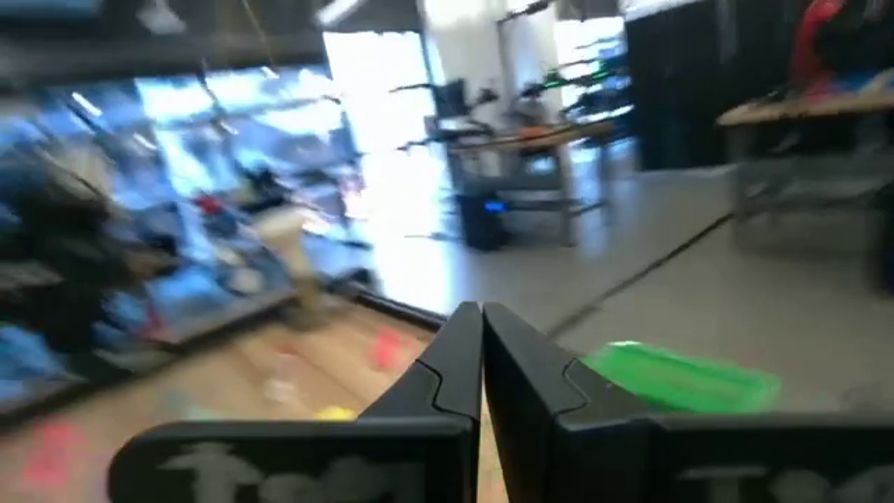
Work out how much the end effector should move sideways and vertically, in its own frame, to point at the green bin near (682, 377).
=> Move the gripper 16.4 cm to the right and 15.1 cm down.
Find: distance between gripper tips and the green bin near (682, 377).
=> That's about 28.8 cm.
